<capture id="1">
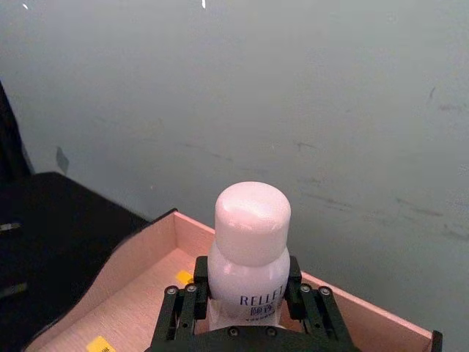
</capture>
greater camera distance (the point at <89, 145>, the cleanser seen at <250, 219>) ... point at <89, 145>
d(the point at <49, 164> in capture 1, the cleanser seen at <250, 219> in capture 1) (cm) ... 83.9
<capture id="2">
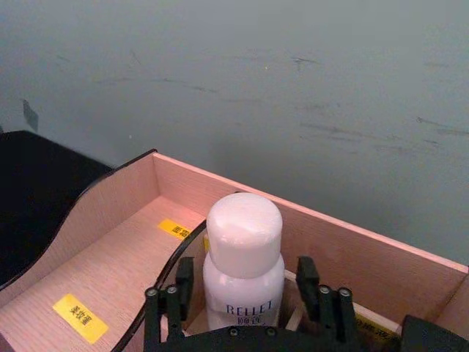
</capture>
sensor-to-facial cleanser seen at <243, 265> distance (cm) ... 13.0
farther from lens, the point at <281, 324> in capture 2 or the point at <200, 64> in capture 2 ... point at <200, 64> in capture 2
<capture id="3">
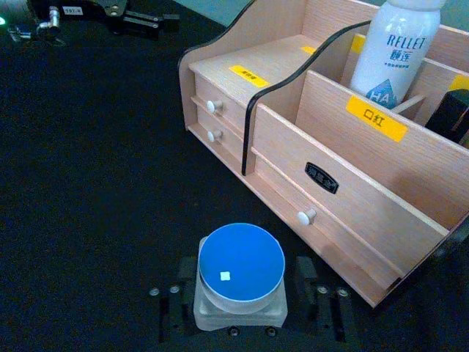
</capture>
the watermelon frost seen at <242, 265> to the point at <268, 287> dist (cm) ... 1.7
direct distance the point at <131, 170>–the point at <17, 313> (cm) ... 15.5
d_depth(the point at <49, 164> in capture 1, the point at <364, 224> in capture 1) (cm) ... 47.4
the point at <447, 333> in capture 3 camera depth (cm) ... 20.3
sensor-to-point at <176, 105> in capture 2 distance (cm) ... 37.4
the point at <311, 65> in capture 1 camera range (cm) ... 27.9
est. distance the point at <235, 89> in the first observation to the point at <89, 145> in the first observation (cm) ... 40.3
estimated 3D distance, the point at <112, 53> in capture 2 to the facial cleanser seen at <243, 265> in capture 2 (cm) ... 37.6
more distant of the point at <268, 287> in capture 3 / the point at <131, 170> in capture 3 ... point at <131, 170> in capture 3
